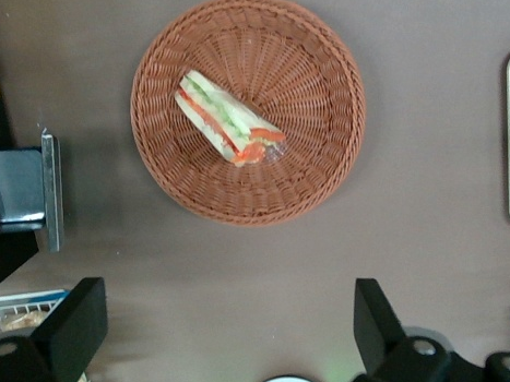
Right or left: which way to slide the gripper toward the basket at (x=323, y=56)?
right
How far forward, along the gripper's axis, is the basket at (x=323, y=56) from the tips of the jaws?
approximately 38.3 cm
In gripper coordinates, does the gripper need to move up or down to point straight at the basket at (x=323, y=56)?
up
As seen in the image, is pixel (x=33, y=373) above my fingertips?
no
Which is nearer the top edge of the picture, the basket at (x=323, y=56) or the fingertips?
the basket at (x=323, y=56)
